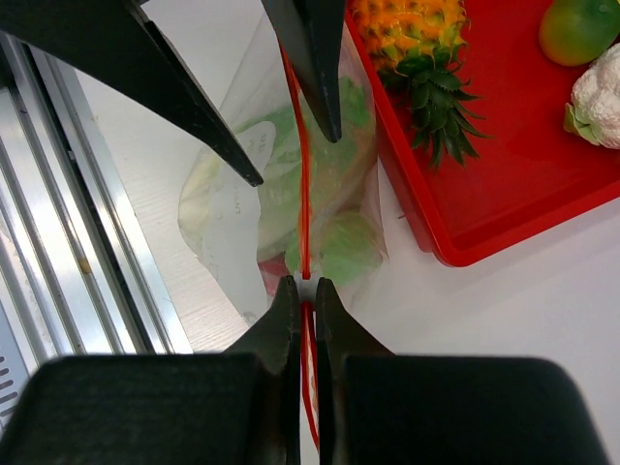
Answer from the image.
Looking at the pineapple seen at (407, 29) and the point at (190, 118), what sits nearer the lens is the point at (190, 118).
